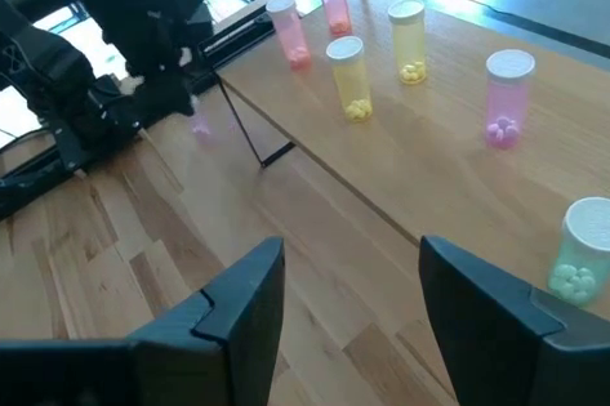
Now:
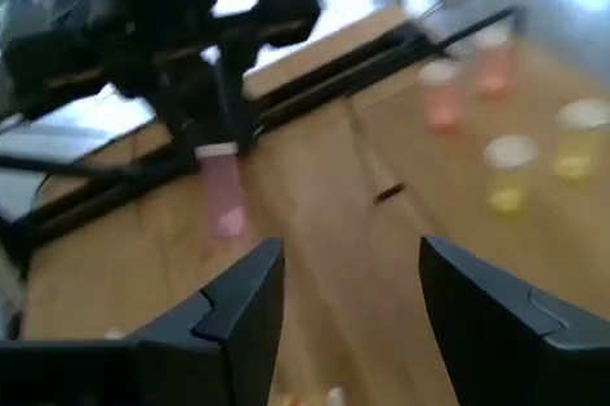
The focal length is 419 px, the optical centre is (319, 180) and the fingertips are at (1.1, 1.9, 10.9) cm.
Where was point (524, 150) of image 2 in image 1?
[356, 45]
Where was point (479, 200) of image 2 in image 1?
[336, 114]
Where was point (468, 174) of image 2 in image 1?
[326, 96]
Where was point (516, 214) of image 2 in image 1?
[369, 117]
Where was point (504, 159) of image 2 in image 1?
[340, 54]
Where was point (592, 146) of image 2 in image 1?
[419, 44]
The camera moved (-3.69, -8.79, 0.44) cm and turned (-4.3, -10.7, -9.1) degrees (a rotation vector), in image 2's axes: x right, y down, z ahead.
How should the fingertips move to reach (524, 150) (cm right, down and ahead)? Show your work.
In image 1: (356, 45)
Lens distortion: small
Corrected for the turn = (356, 45) rotated by (4.3, 10.7, 9.1) degrees = (464, 18)
Shift in y = 18 - 150 = -132 px
Pixels from centre = 18 - 180 = -162 px
Depth = (focal length * move down - pixels from centre * move ahead) / shift = (419 * (-8.79) - (-162) * 0.44) / (-132) = (-3683.01 - (-71.28)) / (-132) = -3611.73 / (-132) = 27.4 cm
Right of the camera ~ 13.5 cm
Down from the camera ~ -2.0 cm
From the fingertips = (right, down, depth) - fingertips = (13.5, -2.0, 27.4) - (1.1, 1.9, 10.9) = (12.4, -3.9, 16.5) cm
Between the fingers? no
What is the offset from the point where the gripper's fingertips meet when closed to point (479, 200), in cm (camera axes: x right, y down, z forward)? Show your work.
In image 1: (336, 114)
Lens distortion: small
Corrected for the turn = (336, 114) rotated by (4.3, 10.7, 9.1) degrees = (430, 89)
Shift in y = 89 - 200 = -111 px
Pixels from centre = 89 - 180 = -91 px
Depth = (focal length * move down - pixels from centre * move ahead) / shift = (419 * (-8.79) - (-91) * 0.44) / (-111) = (-3683.01 - (-40.04)) / (-111) = -3642.97 / (-111) = 32.8 cm
Right of the camera = (x - centre x) * depth / focal length = (479 - 319) * 32.8 / 419 = 12.5 cm
Down from the camera = (y - centre y) * depth / focal length = (200 - 180) * 32.8 / 419 = 1.6 cm
From the fingertips = (right, down, depth) - fingertips = (12.5, 1.6, 32.8) - (1.1, 1.9, 10.9) = (11.4, -0.3, 21.9) cm
Between the fingers? no
